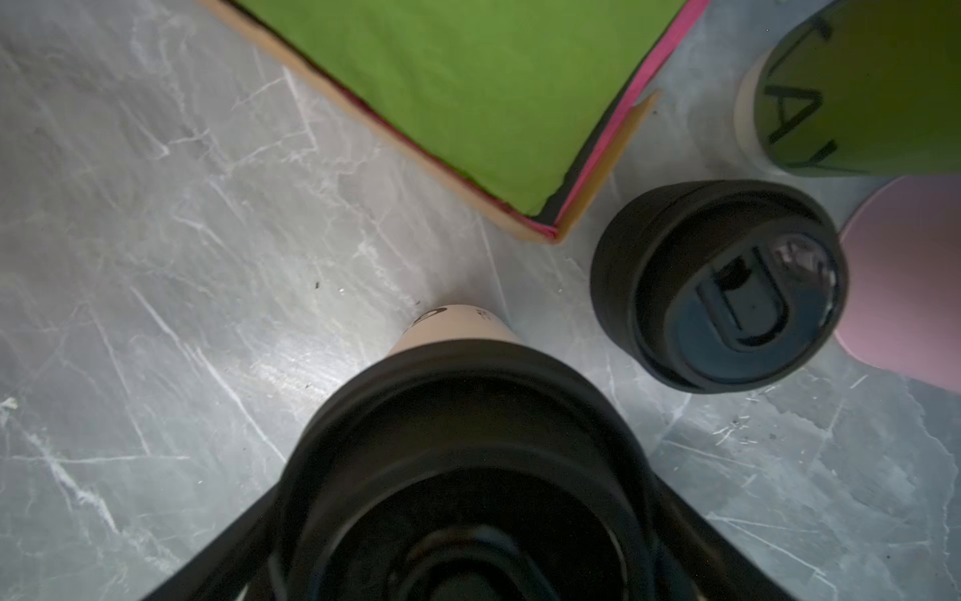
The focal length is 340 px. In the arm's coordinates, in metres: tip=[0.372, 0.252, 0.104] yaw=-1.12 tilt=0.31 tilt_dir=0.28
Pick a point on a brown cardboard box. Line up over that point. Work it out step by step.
Brown cardboard box: pixel (578, 203)
Going straight down, the gripper lands at: (463, 363)
Offset right in the picture ≈ 0.039 m
Offset up in the picture ≈ 0.076 m
Picture right, in the arm's axes = (cos(yaw), sin(yaw)) = (cos(-1.12), sin(-1.12)) = (0.436, -0.900)
Picture up, in the arm's axes = (-sin(yaw), cos(yaw)) = (0.900, 0.436)
Move = offset right × picture right + offset up × picture up = 0.039 × (0.436, -0.900) + 0.076 × (0.900, 0.436) = (0.085, -0.002) m
Goal = tip + move = (0.372, 0.252) + (0.085, -0.002) = (0.457, 0.250) m
Length of the move = √(0.085² + (-0.002)²) = 0.085 m
Lined up before moving (within 0.02 m)? 0.085 ≥ 0.02, so no
